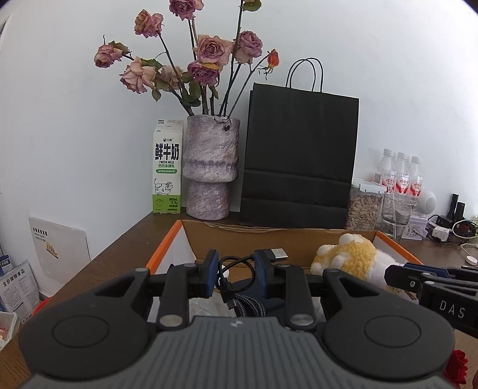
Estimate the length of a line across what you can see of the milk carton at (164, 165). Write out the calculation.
Physical size: about 7.1 cm
Edges: (152, 165), (181, 166)
Size in pixels = sqrt((181 - 152)^2 + (166 - 165)^2) = 29 px
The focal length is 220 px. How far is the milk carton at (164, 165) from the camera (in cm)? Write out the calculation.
Depth = focal length * physical size / size in pixels = 220 * 7.1 / 29 = 53.9 cm
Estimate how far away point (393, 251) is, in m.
0.274
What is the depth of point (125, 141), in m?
0.605
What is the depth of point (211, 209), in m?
0.523
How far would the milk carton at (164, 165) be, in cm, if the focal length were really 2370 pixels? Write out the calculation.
Depth = focal length * physical size / size in pixels = 2370 * 7.1 / 29 = 580.2 cm
